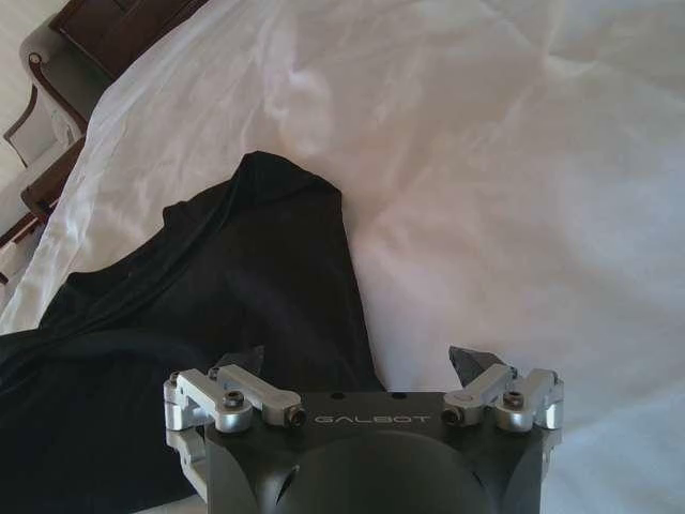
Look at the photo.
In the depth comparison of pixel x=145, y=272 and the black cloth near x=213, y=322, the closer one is the black cloth near x=213, y=322.
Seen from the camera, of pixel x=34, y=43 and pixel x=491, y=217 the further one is pixel x=34, y=43.
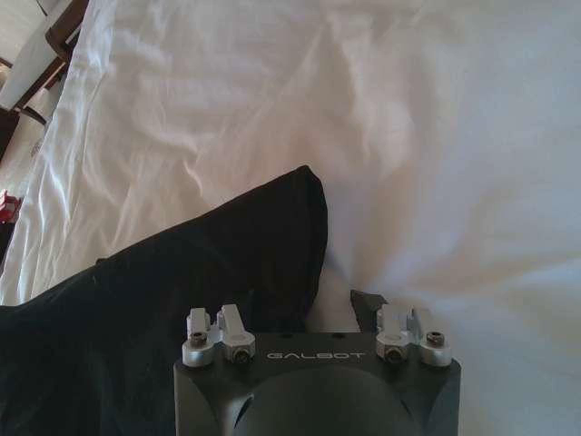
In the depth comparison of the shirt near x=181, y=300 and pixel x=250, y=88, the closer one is the shirt near x=181, y=300.
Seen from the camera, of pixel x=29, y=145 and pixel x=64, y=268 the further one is pixel x=29, y=145.
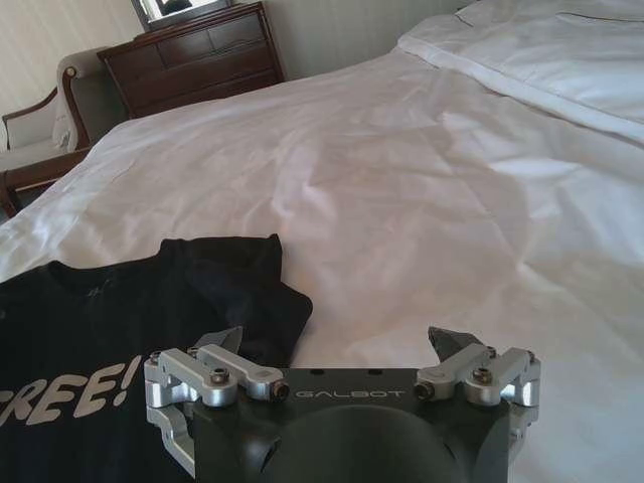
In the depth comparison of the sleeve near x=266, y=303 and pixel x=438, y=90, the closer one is the sleeve near x=266, y=303.
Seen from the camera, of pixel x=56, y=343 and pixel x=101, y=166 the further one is pixel x=101, y=166.
